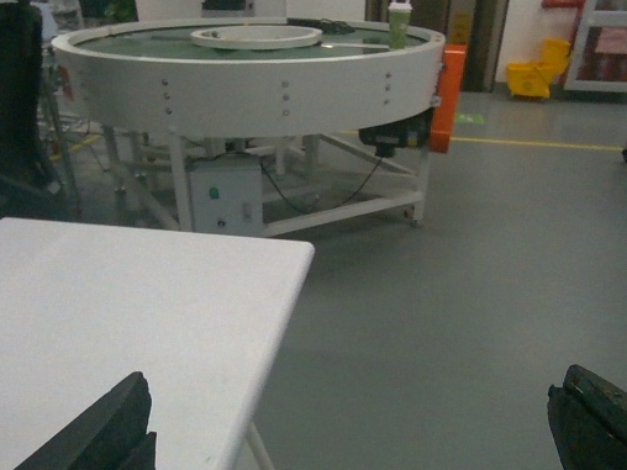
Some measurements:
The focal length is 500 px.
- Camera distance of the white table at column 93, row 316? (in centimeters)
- 55.2cm
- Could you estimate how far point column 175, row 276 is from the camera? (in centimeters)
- 62.3cm
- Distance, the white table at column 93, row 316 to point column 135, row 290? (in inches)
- 2.4in
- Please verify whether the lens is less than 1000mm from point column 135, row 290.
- yep
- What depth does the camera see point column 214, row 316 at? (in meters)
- 0.549m
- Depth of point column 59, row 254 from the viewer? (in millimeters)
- 681mm
